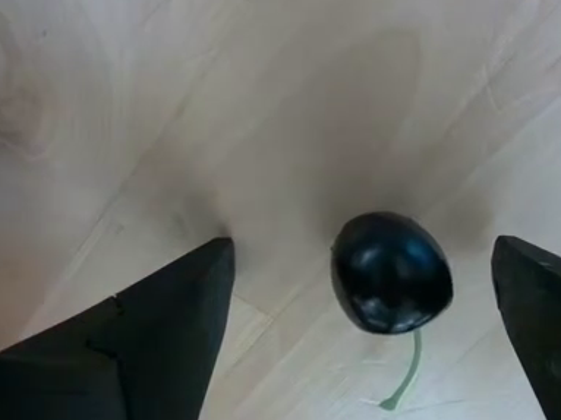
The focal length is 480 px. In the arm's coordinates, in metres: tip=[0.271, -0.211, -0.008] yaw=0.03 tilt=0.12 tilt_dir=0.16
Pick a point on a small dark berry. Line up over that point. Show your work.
Small dark berry: at (390, 274)
Spot straight below the gripper: (349, 257)
Gap right in the image ≈ 0.005 m
Gap up in the image ≈ 0.003 m
Image right, in the arm's axes = (cos(yaw), sin(yaw)) = (cos(0.03), sin(0.03)) = (1.000, 0.030)
Image up, in the arm's axes = (-sin(yaw), cos(yaw)) = (-0.030, 1.000)
Move = gap right × image right + gap up × image up = 0.005 × (1.000, 0.030) + 0.003 × (-0.030, 1.000) = (0.005, 0.003) m
Target = tip + move = (0.271, -0.211) + (0.005, 0.003) = (0.276, -0.208) m
Distance to move = √(0.005² + 0.003²) = 0.006 m
Lined up to begin with (within 0.02 m)? 0.006 < 0.02, so yes
